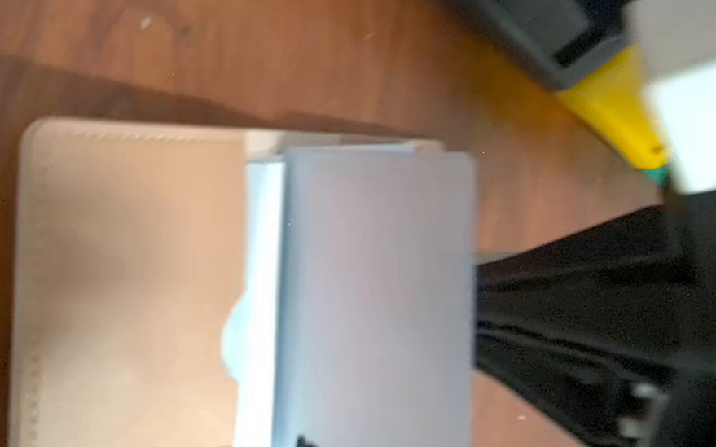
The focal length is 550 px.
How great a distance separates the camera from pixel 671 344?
156mm

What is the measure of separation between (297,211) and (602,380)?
4.23 inches

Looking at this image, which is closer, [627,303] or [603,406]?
[627,303]

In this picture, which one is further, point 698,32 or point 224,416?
point 224,416

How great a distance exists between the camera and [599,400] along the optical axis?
0.194 m

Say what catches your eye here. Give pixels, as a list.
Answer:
- raised clear sleeve (380, 329)

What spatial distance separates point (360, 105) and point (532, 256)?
2.86 inches

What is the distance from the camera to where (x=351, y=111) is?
186mm

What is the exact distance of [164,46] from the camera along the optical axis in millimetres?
129

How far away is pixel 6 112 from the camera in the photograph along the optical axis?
0.104 metres

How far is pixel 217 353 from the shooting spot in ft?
0.481

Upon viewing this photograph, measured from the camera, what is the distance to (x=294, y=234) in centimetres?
15.8

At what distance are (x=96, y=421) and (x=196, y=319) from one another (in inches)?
1.24

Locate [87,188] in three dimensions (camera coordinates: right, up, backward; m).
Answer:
(-0.062, 0.007, -0.115)

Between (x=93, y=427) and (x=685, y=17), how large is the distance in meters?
0.154

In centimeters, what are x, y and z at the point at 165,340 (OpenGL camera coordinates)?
(-4.9, -2.7, -13.4)

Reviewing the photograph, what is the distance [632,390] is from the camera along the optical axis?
183 mm

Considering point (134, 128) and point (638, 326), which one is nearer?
point (134, 128)
